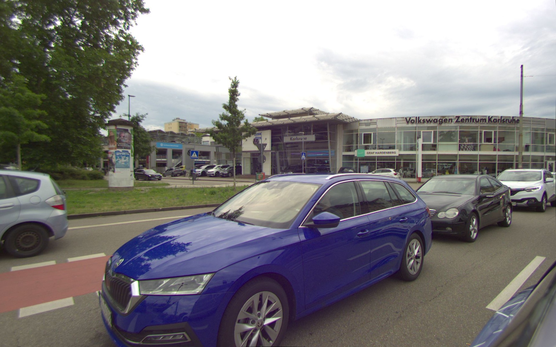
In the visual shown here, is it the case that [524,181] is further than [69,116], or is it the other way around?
[69,116]

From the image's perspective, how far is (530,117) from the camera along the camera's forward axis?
3246cm

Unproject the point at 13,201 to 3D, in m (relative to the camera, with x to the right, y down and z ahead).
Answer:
(-4.41, 0.50, 4.86)

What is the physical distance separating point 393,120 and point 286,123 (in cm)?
1307

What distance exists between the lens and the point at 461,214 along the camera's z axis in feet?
19.4

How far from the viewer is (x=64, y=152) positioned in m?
22.8

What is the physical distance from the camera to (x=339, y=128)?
37.4 meters

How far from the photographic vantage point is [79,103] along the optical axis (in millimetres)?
21494

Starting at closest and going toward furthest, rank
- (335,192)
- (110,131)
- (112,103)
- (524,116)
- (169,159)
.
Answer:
1. (335,192)
2. (110,131)
3. (112,103)
4. (524,116)
5. (169,159)

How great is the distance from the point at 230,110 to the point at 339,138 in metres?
23.1

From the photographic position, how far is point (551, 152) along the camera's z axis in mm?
33263

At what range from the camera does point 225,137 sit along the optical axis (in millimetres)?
16314

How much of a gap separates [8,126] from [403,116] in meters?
34.1

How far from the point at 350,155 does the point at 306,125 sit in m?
7.70

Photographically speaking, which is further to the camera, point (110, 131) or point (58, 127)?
point (58, 127)

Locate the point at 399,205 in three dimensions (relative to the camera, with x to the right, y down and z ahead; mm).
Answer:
(1736, 466, 3985)

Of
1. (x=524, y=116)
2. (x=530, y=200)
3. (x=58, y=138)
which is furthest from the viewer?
(x=524, y=116)

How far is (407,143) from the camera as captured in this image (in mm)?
34245

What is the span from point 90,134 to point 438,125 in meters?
34.8

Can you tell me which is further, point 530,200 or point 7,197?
point 530,200

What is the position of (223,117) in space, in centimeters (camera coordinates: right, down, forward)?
(-289, -294, 1653)

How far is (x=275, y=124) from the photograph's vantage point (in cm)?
3888

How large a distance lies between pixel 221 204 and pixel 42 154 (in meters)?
24.7
